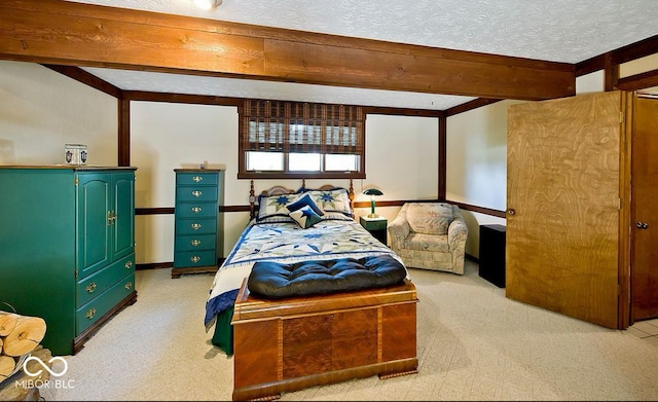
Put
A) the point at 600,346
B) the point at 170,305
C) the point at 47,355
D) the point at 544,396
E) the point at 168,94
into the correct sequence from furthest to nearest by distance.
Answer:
the point at 168,94, the point at 170,305, the point at 600,346, the point at 47,355, the point at 544,396

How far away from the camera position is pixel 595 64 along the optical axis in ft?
9.09

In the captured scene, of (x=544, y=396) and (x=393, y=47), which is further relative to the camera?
(x=393, y=47)

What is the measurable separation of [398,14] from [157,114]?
3.42m

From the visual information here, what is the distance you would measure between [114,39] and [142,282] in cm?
276

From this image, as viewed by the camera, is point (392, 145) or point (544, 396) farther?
point (392, 145)

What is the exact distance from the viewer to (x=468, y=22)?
7.02ft

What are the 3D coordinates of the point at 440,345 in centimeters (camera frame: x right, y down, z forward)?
(84, 110, 225)

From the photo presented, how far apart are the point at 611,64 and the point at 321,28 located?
8.57 ft

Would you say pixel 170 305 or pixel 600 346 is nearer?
pixel 600 346

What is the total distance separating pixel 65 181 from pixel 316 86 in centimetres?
266

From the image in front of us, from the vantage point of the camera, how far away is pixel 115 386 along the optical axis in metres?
1.44

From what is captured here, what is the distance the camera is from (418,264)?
4051 millimetres

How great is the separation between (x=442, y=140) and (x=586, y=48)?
2568mm

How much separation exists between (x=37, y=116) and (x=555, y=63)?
15.7 feet

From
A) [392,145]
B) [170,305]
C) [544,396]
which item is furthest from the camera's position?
[392,145]

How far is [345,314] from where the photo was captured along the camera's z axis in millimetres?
1768

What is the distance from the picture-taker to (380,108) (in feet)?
15.8

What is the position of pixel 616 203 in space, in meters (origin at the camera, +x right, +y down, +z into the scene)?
(2.39, 0.02, 2.48)

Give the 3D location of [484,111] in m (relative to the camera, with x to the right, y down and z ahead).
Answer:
(2.19, -1.26, 4.19)

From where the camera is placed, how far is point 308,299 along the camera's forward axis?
1731mm

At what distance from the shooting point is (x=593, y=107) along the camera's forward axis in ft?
8.39

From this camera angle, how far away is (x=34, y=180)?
2080 mm
